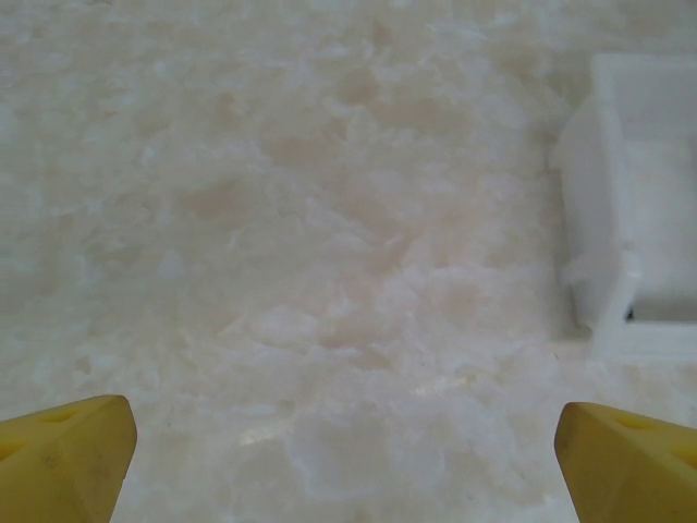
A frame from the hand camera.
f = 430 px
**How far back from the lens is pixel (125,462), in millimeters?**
About 92 mm.

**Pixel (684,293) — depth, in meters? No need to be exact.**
Around 0.29 m.

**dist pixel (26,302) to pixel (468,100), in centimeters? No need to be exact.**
About 37 cm.

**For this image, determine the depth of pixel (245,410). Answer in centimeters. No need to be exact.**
Looks like 29 cm.

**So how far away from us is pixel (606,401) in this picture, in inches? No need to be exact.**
It's roughly 11 in from the lens.

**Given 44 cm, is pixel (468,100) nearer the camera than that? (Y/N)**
Y

